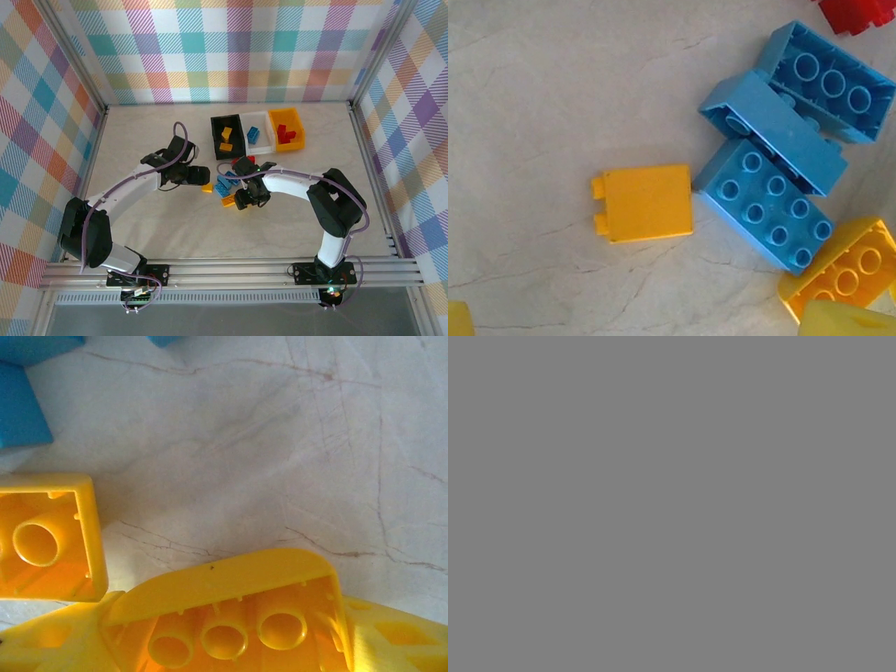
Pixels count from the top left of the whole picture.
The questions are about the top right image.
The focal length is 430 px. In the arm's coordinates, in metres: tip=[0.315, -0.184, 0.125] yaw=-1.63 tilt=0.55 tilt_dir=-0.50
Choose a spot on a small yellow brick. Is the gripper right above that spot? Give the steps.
Small yellow brick: pixel (641, 204)
Where the gripper would land: (576, 246)
Gap right in the image ≈ 0.026 m
Gap up in the image ≈ 0.020 m
Image right, in the arm's axes = (cos(yaw), sin(yaw)) = (cos(-1.63), sin(-1.63)) = (-0.059, -0.998)
Image up, in the arm's axes = (-sin(yaw), cos(yaw)) = (0.998, -0.059)
Move = gap right × image right + gap up × image up = 0.026 × (-0.059, -0.998) + 0.020 × (0.998, -0.059) = (0.018, -0.027) m
Goal = tip + move = (0.315, -0.184) + (0.018, -0.027) = (0.333, -0.211) m
Length of the move = √(0.018² + (-0.027)²) = 0.032 m
Lined up (within 0.02 m)? 0.032 ≥ 0.02, so no
